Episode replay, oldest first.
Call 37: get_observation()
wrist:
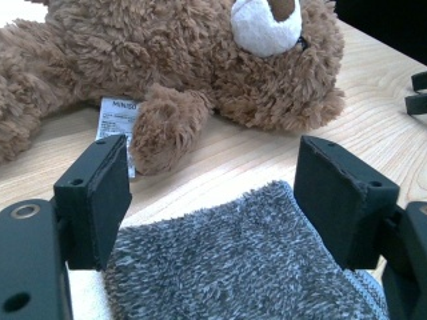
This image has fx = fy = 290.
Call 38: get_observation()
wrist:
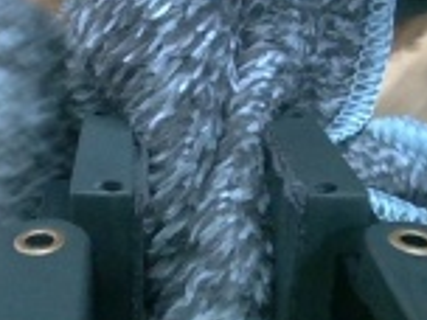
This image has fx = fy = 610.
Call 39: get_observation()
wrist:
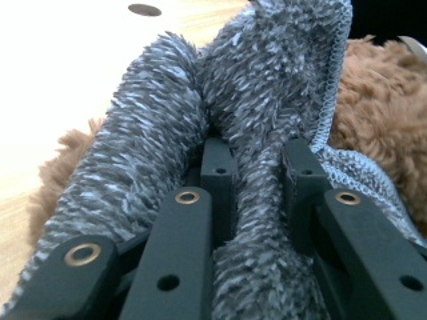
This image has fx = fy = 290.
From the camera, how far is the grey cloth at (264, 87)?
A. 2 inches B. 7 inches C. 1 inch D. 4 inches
D
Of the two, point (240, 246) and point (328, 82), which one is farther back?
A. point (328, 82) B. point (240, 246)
A
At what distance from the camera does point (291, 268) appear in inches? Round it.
3 inches
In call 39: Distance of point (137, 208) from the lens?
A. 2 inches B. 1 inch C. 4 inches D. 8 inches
C
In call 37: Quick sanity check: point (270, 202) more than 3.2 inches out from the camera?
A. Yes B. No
A
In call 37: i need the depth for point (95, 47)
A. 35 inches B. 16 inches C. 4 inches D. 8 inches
D
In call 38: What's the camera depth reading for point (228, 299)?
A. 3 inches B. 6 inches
A
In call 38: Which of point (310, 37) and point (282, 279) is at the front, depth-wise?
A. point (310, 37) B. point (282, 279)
B
